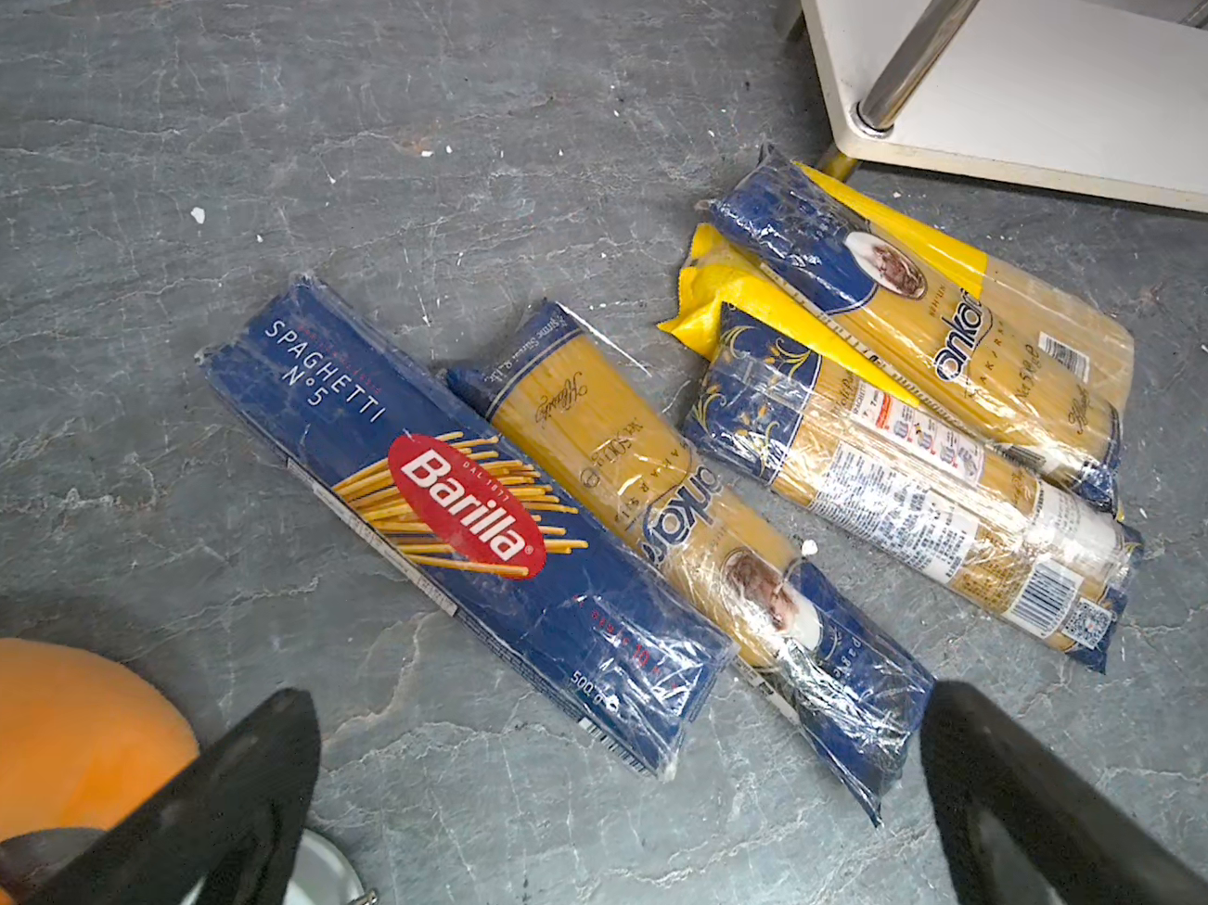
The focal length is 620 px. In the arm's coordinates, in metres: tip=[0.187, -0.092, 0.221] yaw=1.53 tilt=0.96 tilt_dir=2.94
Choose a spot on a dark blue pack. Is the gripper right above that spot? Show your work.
Dark blue pack: at (412, 469)
Spot straight below the gripper: (514, 722)
Offset right in the image ≈ -0.055 m
Offset up in the image ≈ 0.093 m
Image right, in the arm's axes = (cos(yaw), sin(yaw)) = (cos(1.53), sin(1.53)) = (0.041, 0.999)
Image up, in the arm's axes = (-sin(yaw), cos(yaw)) = (-0.999, 0.041)
Move = offset right × image right + offset up × image up = -0.055 × (0.041, 0.999) + 0.093 × (-0.999, 0.041) = (-0.095, -0.051) m
New position = tip + move = (0.187, -0.092) + (-0.095, -0.051) = (0.092, -0.143) m
Distance to move = √((-0.095)² + (-0.051)²) = 0.108 m
Lined up (within 0.02 m)? 0.108 ≥ 0.02, so no
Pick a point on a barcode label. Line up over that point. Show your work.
Barcode label: at (1048, 593)
Spot straight below the gripper: (514, 722)
Offset right in the image ≈ 0.285 m
Offset up in the image ≈ 0.057 m
Image right, in the arm's axes = (cos(yaw), sin(yaw)) = (cos(1.53), sin(1.53)) = (0.041, 0.999)
Image up, in the arm's axes = (-sin(yaw), cos(yaw)) = (-0.999, 0.041)
Move = offset right × image right + offset up × image up = 0.285 × (0.041, 0.999) + 0.057 × (-0.999, 0.041) = (-0.045, 0.287) m
New position = tip + move = (0.187, -0.092) + (-0.045, 0.287) = (0.142, 0.195) m
Distance to move = √((-0.045)² + 0.287²) = 0.291 m
Lined up already (within 0.02 m)? 0.291 ≥ 0.02, so no
